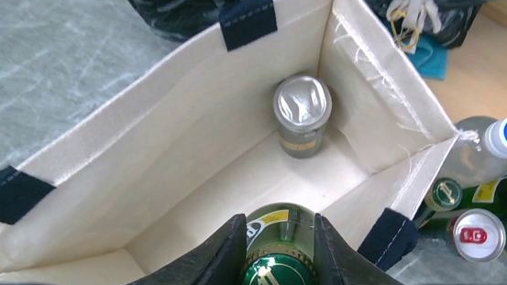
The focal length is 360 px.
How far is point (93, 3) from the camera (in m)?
0.499
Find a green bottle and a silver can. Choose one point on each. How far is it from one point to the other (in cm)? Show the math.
Green bottle: at (278, 280), depth ~ 11.8 cm
Silver can: at (302, 102), depth ~ 33.5 cm
Offset across the image ~ 10.5 cm
Depth offset = 33.5 - 11.8 = 21.7 cm
Distance = sqrt(offset across the image**2 + depth offset**2) = sqrt(10.5**2 + 21.7**2) = 24.1 cm
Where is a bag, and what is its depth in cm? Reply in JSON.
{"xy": [180, 153], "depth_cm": 34.8}
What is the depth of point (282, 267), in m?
0.119
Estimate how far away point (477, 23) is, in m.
0.512
